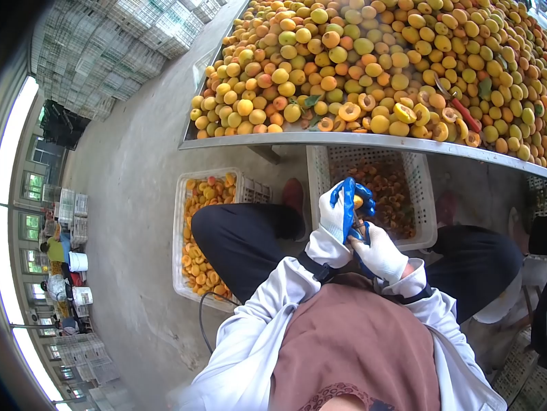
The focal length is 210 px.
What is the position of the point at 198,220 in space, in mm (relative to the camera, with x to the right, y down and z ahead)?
(-176, 34, 469)

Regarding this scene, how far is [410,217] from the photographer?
2.080ft

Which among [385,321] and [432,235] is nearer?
[385,321]

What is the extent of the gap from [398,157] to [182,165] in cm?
118.8

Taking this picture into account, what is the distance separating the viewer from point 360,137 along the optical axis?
15.41 inches

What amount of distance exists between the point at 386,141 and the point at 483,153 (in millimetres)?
235

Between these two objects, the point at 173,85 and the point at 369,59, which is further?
the point at 173,85

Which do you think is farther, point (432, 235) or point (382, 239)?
point (432, 235)

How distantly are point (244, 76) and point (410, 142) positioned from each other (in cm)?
46.2

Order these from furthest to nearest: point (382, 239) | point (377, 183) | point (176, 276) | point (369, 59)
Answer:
point (176, 276)
point (377, 183)
point (369, 59)
point (382, 239)

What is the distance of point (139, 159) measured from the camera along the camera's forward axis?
1553 mm

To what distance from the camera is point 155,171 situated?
1399 mm

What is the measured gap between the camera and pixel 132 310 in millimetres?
1383

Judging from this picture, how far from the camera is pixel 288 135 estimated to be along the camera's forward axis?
0.459 metres

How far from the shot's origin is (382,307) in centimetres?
27.4

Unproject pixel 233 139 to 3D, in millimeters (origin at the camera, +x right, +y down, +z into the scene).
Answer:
(-107, -170, 524)

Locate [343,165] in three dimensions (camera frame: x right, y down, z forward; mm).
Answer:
(287, -168, 826)

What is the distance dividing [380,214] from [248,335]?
1.923ft

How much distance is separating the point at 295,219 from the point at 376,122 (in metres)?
0.417

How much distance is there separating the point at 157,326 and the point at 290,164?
1.498 metres

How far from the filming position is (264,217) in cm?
57.7

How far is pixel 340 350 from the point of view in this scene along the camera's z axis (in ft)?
0.693

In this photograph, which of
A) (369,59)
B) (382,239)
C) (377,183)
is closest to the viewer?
(382,239)
